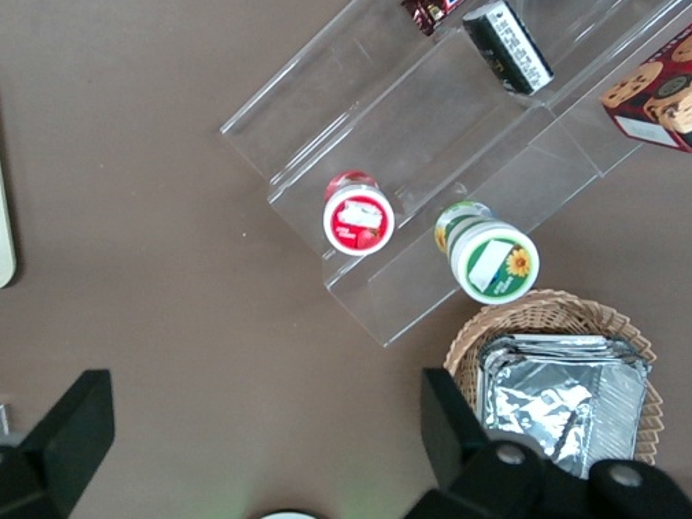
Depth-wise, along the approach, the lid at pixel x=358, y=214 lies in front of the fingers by 25.7 centimetres.
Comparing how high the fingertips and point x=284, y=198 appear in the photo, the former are lower.
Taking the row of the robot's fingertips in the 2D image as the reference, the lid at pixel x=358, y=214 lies above it.
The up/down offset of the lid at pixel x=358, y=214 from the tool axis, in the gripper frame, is 0.3 centimetres up.
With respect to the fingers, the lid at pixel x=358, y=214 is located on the right.
